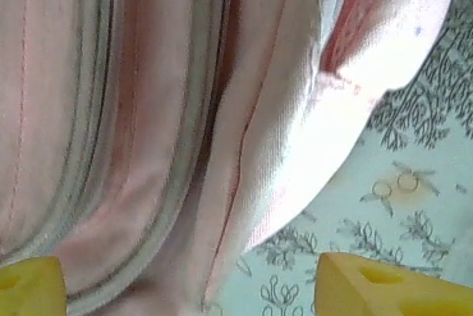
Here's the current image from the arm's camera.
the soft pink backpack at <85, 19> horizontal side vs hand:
left
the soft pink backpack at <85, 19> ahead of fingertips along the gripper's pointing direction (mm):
67
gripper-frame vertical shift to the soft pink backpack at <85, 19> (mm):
up by 30
